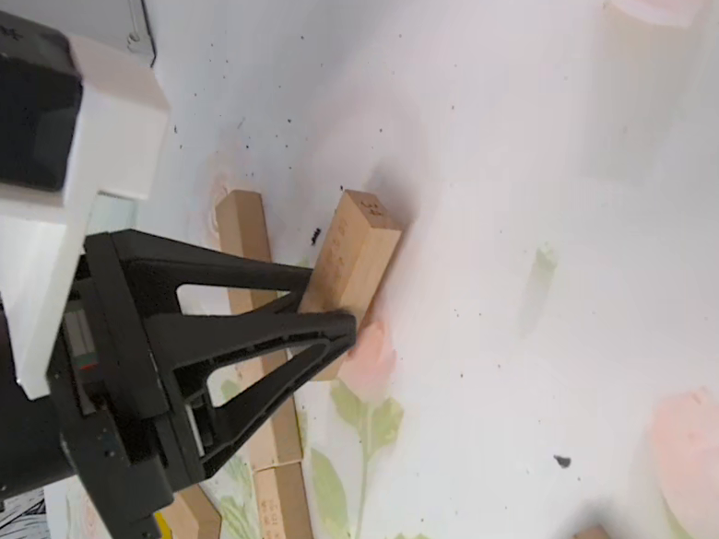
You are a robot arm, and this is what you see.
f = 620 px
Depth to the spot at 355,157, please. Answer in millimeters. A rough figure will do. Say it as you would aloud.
Two hundred eighty-seven millimetres
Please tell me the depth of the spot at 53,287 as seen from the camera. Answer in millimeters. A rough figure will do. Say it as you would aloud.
One hundred ninety-four millimetres
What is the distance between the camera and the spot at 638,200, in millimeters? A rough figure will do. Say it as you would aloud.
One hundred seventy-two millimetres
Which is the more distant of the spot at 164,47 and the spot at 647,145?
The spot at 164,47
